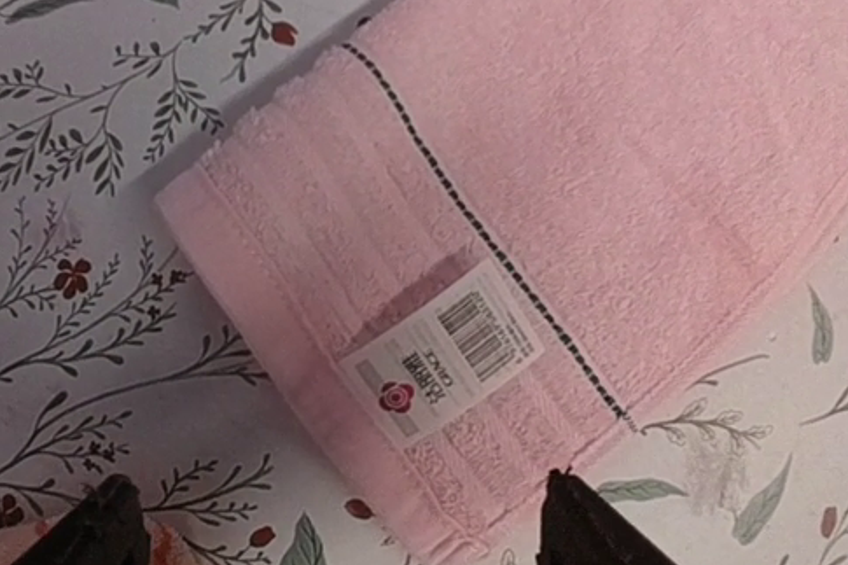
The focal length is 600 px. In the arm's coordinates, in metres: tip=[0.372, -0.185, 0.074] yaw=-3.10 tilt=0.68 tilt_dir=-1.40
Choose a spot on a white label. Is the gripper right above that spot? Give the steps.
White label: at (441, 359)
Spot straight below the gripper: (366, 451)
Offset right in the picture ≈ 0.020 m
Offset up in the picture ≈ 0.024 m
Picture right, in the arm's axes = (cos(yaw), sin(yaw)) = (cos(-3.10), sin(-3.10)) = (-0.999, -0.042)
Picture up, in the arm's axes = (-sin(yaw), cos(yaw)) = (0.042, -0.999)
Move = offset right * picture right + offset up * picture up = 0.020 * (-0.999, -0.042) + 0.024 * (0.042, -0.999) = (-0.019, -0.025) m
Goal = tip + move = (0.372, -0.185) + (-0.019, -0.025) = (0.353, -0.210) m
Distance to move = sqrt((-0.019)^2 + (-0.025)^2) = 0.031 m
Lined up (within 0.02 m)? 0.031 >= 0.02, so no
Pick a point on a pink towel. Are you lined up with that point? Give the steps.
Pink towel: at (628, 147)
Spot straight below the gripper: (366, 451)
Offset right in the picture ≈ 0.083 m
Offset up in the picture ≈ 0.086 m
Picture right, in the arm's axes = (cos(yaw), sin(yaw)) = (cos(-3.10), sin(-3.10)) = (-0.999, -0.042)
Picture up, in the arm's axes = (-sin(yaw), cos(yaw)) = (0.042, -0.999)
Move = offset right * picture right + offset up * picture up = 0.083 * (-0.999, -0.042) + 0.086 * (0.042, -0.999) = (-0.079, -0.089) m
Goal = tip + move = (0.372, -0.185) + (-0.079, -0.089) = (0.293, -0.274) m
Distance to move = sqrt((-0.079)^2 + (-0.089)^2) = 0.119 m
Lined up (within 0.02 m)? 0.119 >= 0.02, so no
